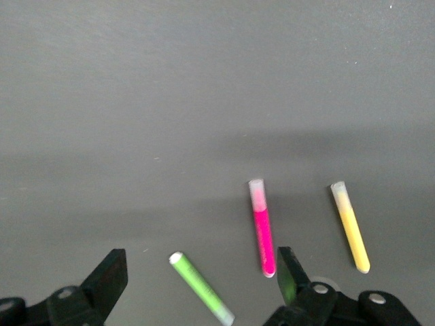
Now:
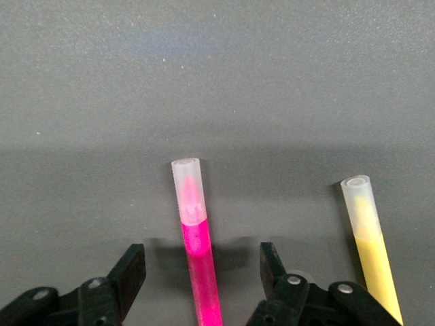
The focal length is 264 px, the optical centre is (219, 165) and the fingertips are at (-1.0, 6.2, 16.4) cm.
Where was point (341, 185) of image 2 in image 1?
[330, 188]
